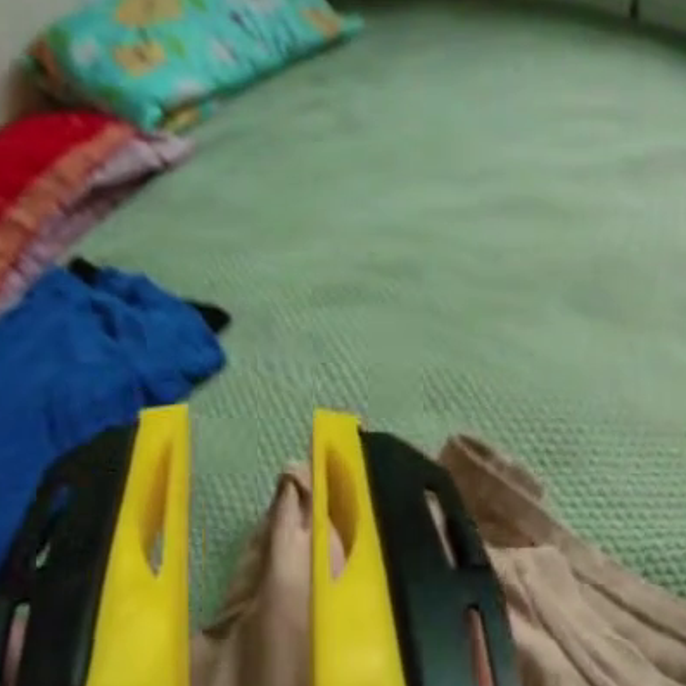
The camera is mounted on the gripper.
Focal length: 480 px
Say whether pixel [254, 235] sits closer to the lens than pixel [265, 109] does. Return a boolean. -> true
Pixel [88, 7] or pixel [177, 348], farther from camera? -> pixel [88, 7]
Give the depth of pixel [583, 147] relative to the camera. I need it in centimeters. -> approx. 51.6 centimeters
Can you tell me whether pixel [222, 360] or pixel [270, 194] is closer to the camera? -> pixel [222, 360]
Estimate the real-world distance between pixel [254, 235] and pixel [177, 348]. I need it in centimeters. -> approx. 17.3 centimeters
